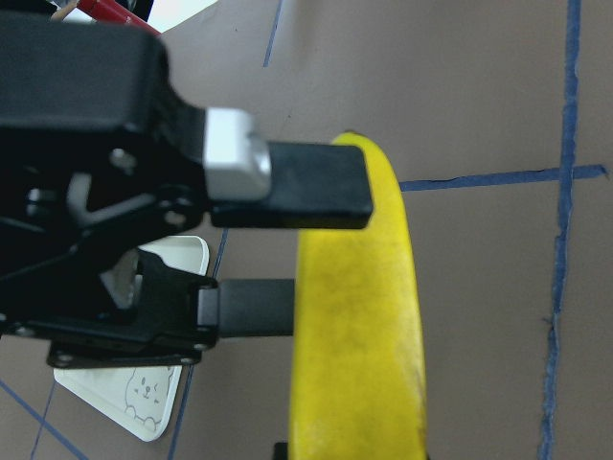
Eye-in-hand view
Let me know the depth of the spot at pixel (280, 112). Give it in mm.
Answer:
roughly 586 millimeters
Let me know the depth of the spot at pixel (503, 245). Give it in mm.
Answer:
roughly 343 millimeters
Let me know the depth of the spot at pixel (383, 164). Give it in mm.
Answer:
roughly 152 millimeters
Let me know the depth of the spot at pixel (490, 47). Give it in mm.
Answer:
roughly 402 millimeters
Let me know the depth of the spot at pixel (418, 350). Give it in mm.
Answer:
roughly 121 millimeters
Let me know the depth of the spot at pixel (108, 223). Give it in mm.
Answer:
roughly 116 millimeters
